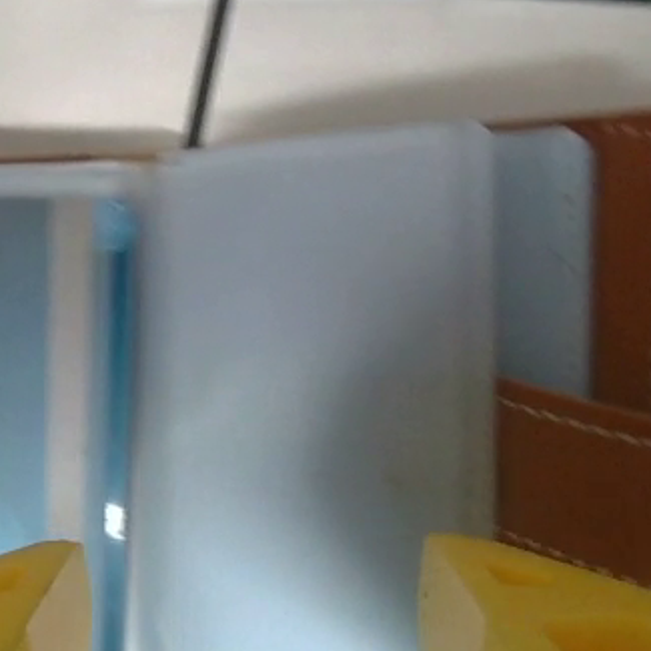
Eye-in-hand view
The reddish-brown leather card holder at pixel <617, 481>: how do the jaws need to move on all three axes to get there?

right 4.8 cm, up 0.4 cm, forward 1.2 cm

What is the forward (approach-axis) distance from the jaw tips to the thin blue plastic card at pixel <113, 379>?

4.9 cm

How far must the arm move sideways so the gripper is aligned with the thin blue plastic card at pixel <113, 379>?

left 2.4 cm

